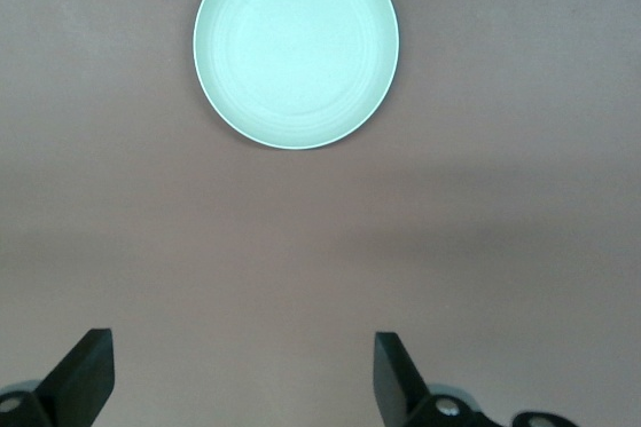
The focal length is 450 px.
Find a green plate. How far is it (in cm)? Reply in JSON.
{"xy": [297, 41], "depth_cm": 50.5}
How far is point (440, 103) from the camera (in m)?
0.52
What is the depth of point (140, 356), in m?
0.60
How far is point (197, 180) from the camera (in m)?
0.55
